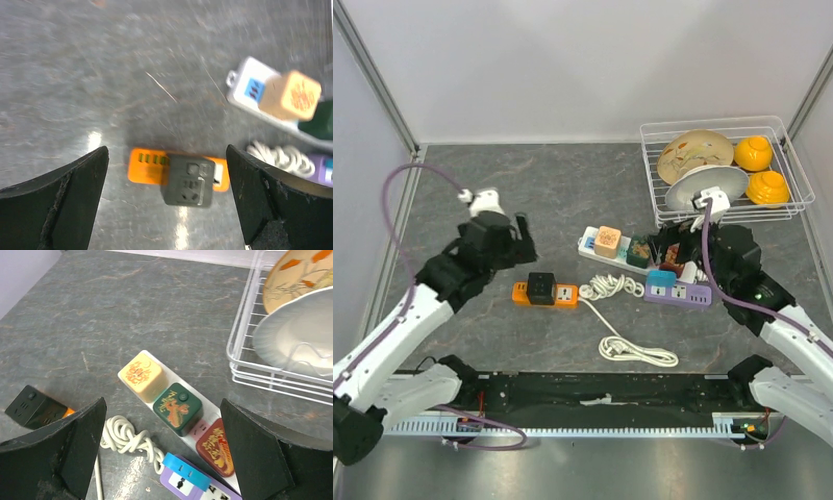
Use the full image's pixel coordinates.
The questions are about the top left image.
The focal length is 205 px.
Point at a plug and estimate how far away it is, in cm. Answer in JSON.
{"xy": [188, 179], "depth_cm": 24.7}
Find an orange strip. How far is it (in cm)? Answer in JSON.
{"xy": [146, 165], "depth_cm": 29.9}
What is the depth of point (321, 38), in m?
0.406
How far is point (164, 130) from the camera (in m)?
0.338
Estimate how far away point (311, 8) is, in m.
0.405
